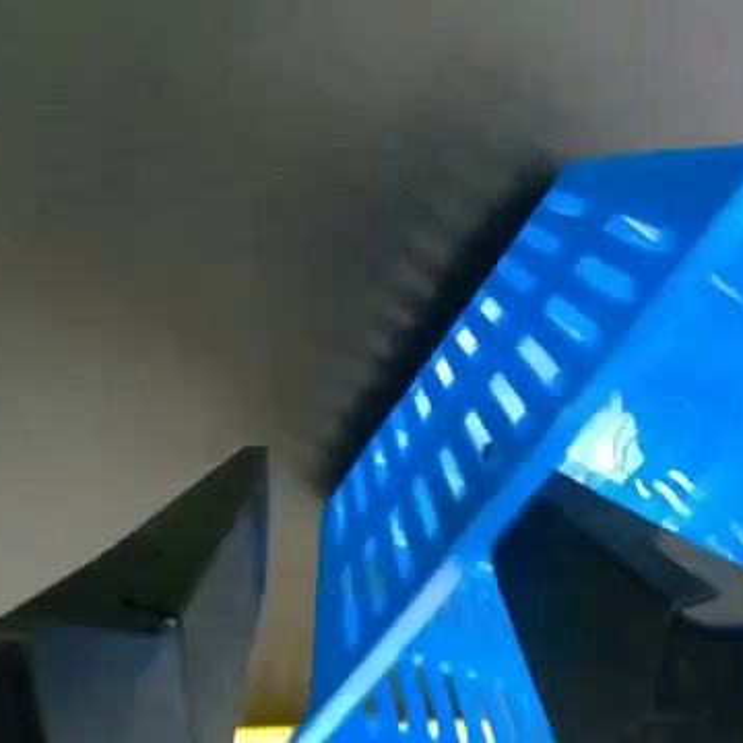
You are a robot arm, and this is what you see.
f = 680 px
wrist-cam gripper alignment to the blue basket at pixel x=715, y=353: 0.076 metres right, 0.006 metres up
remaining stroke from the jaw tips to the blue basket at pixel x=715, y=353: 0.047 metres
